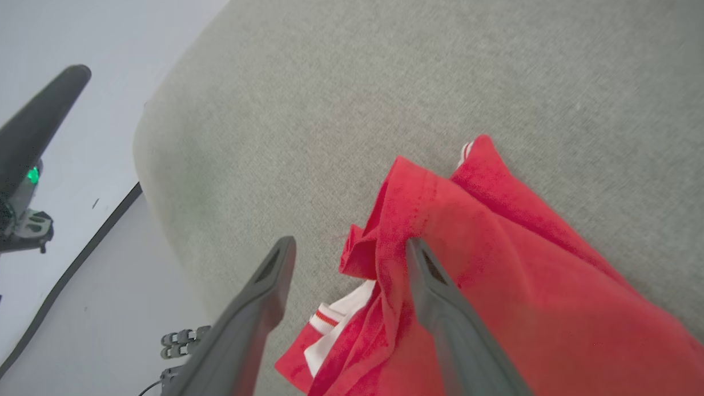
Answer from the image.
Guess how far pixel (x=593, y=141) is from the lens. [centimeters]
~15.1cm
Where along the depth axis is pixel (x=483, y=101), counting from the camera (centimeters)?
~18.0cm
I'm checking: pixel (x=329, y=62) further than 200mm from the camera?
yes
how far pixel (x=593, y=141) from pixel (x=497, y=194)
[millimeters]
~60mm
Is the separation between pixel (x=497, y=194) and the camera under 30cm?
yes
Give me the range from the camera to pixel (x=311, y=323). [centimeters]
~17.1cm
